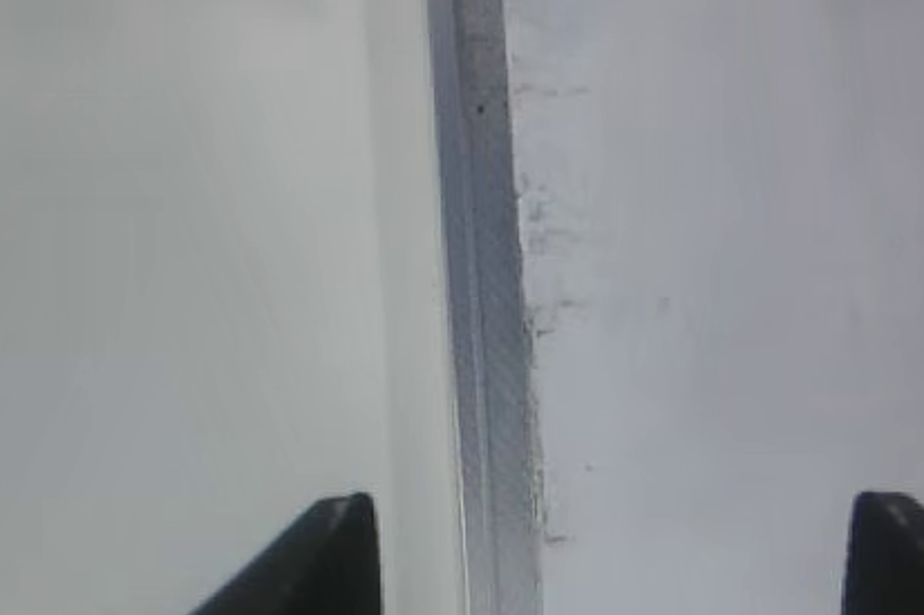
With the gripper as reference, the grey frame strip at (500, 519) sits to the left.
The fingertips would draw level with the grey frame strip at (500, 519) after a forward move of 113 millimetres.
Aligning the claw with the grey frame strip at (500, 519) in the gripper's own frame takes 24 millimetres to the left and 67 millimetres down.
